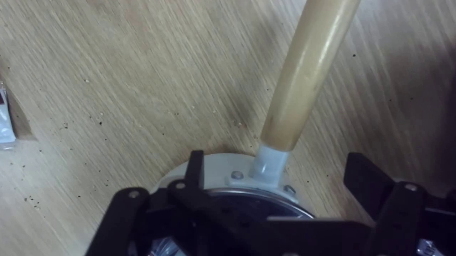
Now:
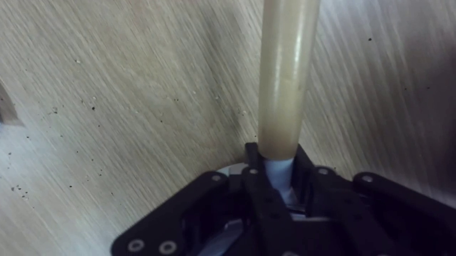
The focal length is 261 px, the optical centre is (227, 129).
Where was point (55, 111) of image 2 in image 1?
[66, 126]
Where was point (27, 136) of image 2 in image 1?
[40, 150]
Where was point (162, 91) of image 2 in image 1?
[164, 106]
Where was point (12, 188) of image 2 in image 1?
[25, 199]
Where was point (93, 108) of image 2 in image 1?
[100, 123]
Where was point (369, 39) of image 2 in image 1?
[354, 55]
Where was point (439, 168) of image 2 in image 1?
[427, 174]
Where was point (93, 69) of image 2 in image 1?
[100, 88]
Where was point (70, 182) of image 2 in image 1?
[79, 192]
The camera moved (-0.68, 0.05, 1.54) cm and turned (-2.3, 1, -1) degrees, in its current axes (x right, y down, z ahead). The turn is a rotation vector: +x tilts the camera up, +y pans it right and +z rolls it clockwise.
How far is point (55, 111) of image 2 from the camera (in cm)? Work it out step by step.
Match in image 1: (66, 126)
Lens distortion: small
With the camera's turn undone = (66, 126) rotated by (2.3, -1, 1) degrees = (60, 113)
Parallax in x = 60 - 55 = 5 px, too small to triangulate
Depth by eye: about 21.2 cm
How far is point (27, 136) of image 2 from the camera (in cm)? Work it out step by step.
Match in image 1: (40, 150)
Lens distortion: small
With the camera's turn undone = (40, 150) rotated by (2.3, -1, 1) degrees = (33, 136)
Parallax in x = 33 - 27 = 6 px, too small to triangulate
Depth by eye: about 21.8 cm
